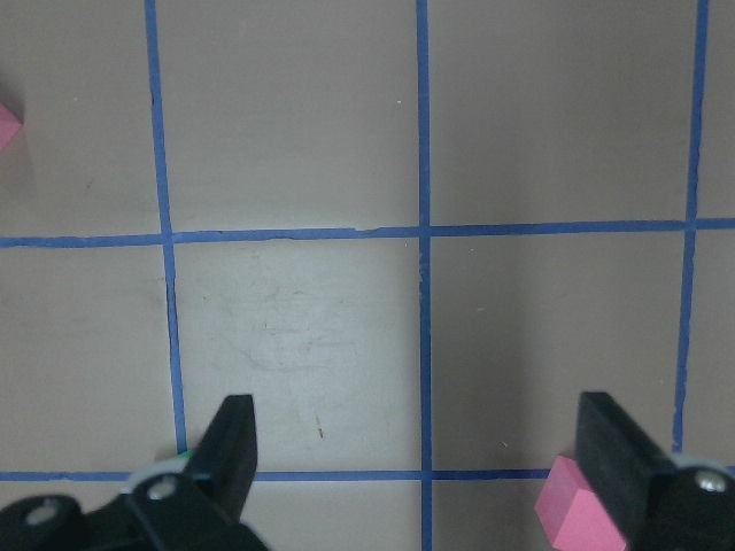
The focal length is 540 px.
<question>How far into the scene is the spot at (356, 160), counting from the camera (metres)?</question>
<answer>0.480</answer>
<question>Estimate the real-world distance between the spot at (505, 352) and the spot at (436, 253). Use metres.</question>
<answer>0.114</answer>
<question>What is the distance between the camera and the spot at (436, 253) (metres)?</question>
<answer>0.489</answer>
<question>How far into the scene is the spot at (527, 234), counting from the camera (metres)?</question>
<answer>0.485</answer>
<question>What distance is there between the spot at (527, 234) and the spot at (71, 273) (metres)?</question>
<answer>0.423</answer>
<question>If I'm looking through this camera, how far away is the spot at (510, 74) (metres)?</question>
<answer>0.467</answer>
